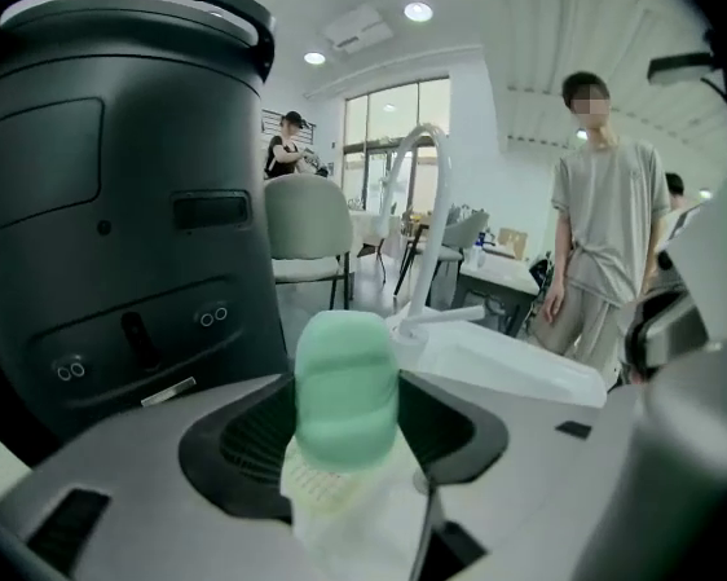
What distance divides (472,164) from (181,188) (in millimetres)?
4887

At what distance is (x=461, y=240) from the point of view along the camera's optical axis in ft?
3.900

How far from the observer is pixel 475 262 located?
0.967 m

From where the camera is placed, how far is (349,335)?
10.8cm

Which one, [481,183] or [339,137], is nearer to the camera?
[481,183]

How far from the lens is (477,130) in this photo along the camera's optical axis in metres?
3.078

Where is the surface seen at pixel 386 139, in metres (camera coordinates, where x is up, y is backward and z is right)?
(4.207, -4.570, 0.701)

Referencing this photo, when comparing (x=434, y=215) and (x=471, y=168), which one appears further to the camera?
(x=471, y=168)

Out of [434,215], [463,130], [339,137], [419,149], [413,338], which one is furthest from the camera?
[339,137]

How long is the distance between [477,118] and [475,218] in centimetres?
400.7

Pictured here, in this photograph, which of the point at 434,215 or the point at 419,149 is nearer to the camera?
the point at 434,215

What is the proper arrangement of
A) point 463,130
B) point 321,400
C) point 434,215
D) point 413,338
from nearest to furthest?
point 321,400 < point 434,215 < point 413,338 < point 463,130

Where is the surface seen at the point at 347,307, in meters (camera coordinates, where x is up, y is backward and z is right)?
(-0.083, -0.955, -0.079)

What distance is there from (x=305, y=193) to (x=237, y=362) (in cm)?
47.8

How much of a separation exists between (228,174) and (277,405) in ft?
1.000

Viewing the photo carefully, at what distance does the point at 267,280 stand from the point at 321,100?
7.581 meters

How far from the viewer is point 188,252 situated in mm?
199

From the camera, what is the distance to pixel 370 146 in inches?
192.09

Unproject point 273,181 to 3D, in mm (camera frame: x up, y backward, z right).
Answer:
(312, -476, -255)

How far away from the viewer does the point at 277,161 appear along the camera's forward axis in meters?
1.344

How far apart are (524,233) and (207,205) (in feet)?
15.481

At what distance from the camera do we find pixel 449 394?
8.6 centimetres

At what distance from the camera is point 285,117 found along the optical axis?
1247 millimetres
